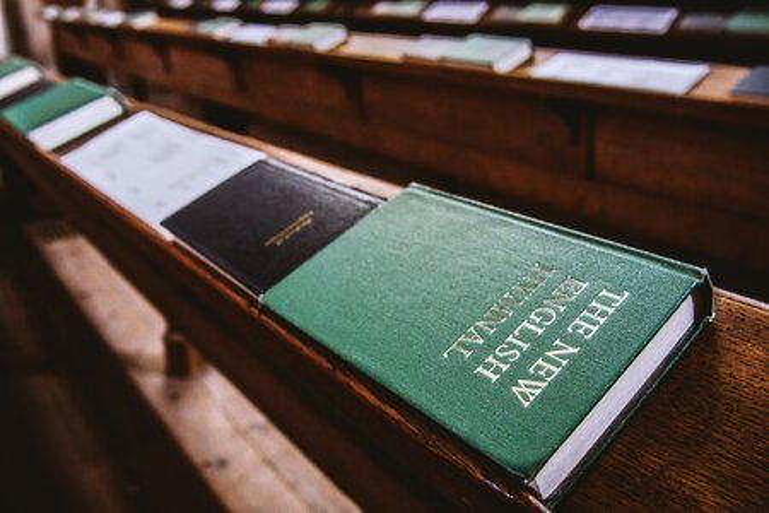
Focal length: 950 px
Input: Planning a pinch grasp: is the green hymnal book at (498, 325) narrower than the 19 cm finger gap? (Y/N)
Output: Y.
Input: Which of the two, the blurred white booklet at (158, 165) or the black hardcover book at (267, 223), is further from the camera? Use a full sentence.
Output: Of the two, the blurred white booklet at (158, 165) and the black hardcover book at (267, 223), the farther is the blurred white booklet.
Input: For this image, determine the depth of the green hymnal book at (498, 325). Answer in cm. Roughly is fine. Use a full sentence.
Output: The distance from the camera to the green hymnal book at (498, 325) comes out to 42 cm.
